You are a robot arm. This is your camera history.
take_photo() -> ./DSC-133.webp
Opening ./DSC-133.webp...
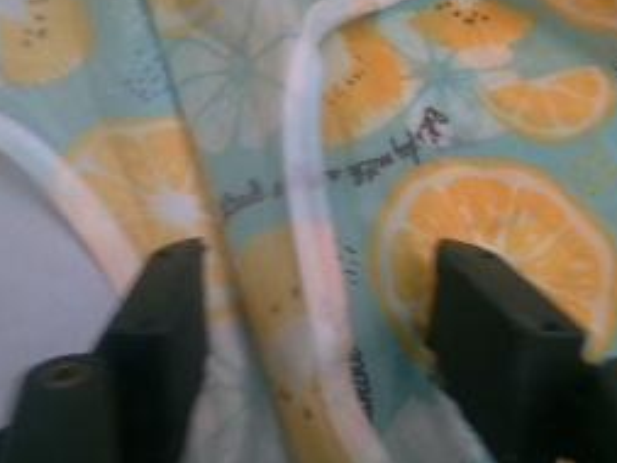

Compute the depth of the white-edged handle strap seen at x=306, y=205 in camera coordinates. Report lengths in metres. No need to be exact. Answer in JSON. {"value_m": 0.09}
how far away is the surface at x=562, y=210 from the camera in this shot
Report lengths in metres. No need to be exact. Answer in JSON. {"value_m": 0.12}
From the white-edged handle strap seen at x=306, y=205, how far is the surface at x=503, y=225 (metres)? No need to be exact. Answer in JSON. {"value_m": 0.05}
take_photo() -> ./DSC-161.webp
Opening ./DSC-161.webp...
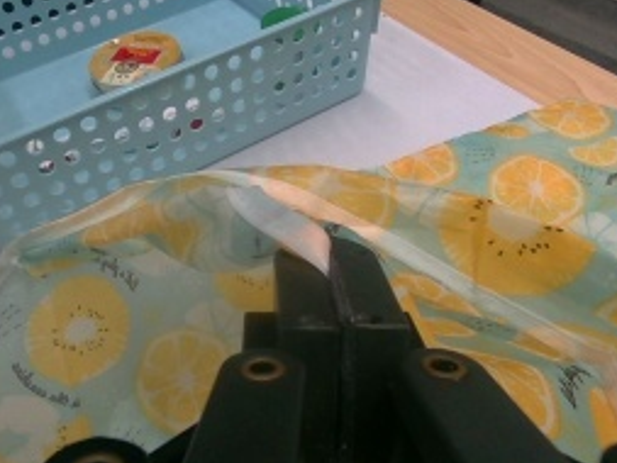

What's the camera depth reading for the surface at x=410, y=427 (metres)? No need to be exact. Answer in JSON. {"value_m": 0.07}
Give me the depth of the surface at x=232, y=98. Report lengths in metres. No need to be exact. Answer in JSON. {"value_m": 0.32}
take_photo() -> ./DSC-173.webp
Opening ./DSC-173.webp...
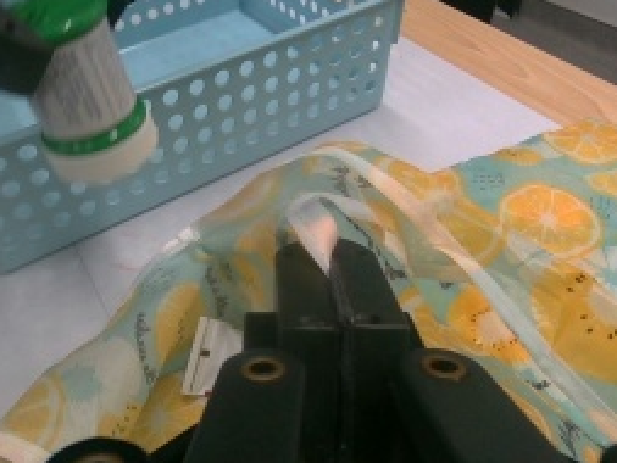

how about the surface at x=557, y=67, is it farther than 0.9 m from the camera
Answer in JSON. {"value": false}
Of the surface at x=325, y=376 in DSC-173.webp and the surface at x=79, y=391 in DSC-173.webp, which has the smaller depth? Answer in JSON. {"value": "surface at x=325, y=376 in DSC-173.webp"}
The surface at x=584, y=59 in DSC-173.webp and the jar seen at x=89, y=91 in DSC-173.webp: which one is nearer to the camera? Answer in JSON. {"value": "jar seen at x=89, y=91 in DSC-173.webp"}
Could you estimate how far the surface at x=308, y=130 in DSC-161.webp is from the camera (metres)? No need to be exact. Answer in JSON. {"value_m": 0.37}
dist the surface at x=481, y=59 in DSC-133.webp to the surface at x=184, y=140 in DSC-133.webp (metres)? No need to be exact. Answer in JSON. {"value_m": 0.08}
